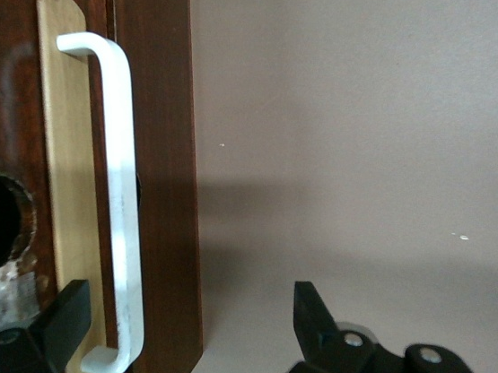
- side-to-side offset of the white U-shaped handle at (x=123, y=190) from fingertips
A) left by 3 cm
B) right by 3 cm
- A) left by 3 cm
- Estimate how far from the lens the white U-shaped handle at (x=123, y=190) is.
A) 33 cm
B) 16 cm
C) 8 cm
- B) 16 cm
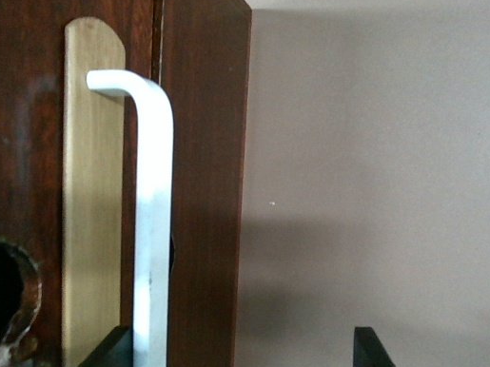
- side-to-side offset of the handle bar at (x=150, y=259) from fingertips
A) right by 3 cm
B) left by 3 cm
- B) left by 3 cm
- Estimate how far from the lens the handle bar at (x=150, y=259) is.
A) 29 cm
B) 14 cm
- B) 14 cm
